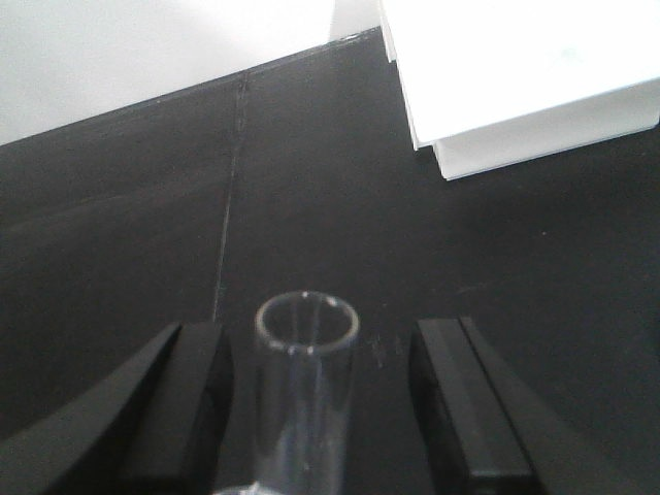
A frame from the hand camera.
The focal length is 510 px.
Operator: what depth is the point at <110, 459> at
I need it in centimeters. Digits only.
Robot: 7.2
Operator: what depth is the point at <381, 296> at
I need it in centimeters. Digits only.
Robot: 29.7
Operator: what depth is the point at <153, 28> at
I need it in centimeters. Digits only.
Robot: 52.8
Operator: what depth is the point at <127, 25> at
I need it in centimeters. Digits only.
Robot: 52.5
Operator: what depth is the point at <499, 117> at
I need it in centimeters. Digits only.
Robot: 28.6
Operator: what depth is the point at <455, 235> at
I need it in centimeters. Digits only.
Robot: 31.1
